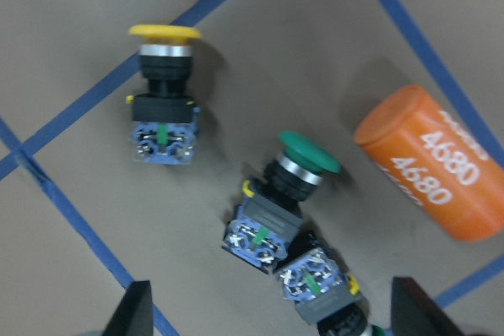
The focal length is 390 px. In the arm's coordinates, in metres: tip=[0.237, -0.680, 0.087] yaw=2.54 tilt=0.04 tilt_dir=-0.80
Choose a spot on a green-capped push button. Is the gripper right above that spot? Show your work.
Green-capped push button: pixel (304, 152)
Where the gripper would land: (264, 236)
Error right in the image ≈ 0.022 m
Error up in the image ≈ 0.049 m
Image right, in the arm's axes = (cos(yaw), sin(yaw)) = (cos(2.54), sin(2.54)) = (-0.824, 0.566)
Image up, in the arm's axes = (-sin(yaw), cos(yaw)) = (-0.566, -0.824)
Move = error right · image right + error up · image up = 0.022 · (-0.824, 0.566) + 0.049 · (-0.566, -0.824) = (-0.046, -0.028) m
New position = tip + move = (0.237, -0.680) + (-0.046, -0.028) = (0.191, -0.708) m
Distance to move = √((-0.046)² + (-0.028)²) = 0.054 m
Lined up (within 0.02 m)? 0.054 ≥ 0.02, so no
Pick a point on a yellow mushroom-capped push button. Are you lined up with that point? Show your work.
Yellow mushroom-capped push button: pixel (154, 34)
Where the gripper would land: (264, 236)
Error right in the image ≈ -0.057 m
Error up in the image ≈ 0.113 m
Image right, in the arm's axes = (cos(yaw), sin(yaw)) = (cos(2.54), sin(2.54)) = (-0.824, 0.566)
Image up, in the arm's axes = (-sin(yaw), cos(yaw)) = (-0.566, -0.824)
Move = error right · image right + error up · image up = -0.057 · (-0.824, 0.566) + 0.113 · (-0.566, -0.824) = (-0.017, -0.125) m
New position = tip + move = (0.237, -0.680) + (-0.017, -0.125) = (0.220, -0.805) m
Distance to move = √((-0.017)² + (-0.125)²) = 0.126 m
Lined up (within 0.02 m)? 0.126 ≥ 0.02, so no
